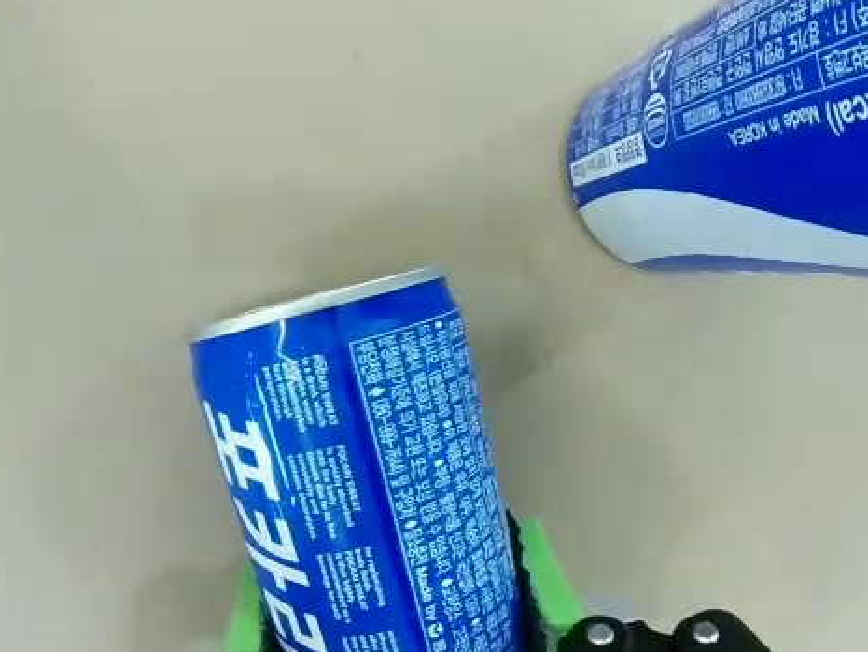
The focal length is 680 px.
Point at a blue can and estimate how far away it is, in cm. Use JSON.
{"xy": [340, 400], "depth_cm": 10.5}
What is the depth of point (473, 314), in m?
0.157
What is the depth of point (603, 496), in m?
0.166
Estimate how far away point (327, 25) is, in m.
0.146
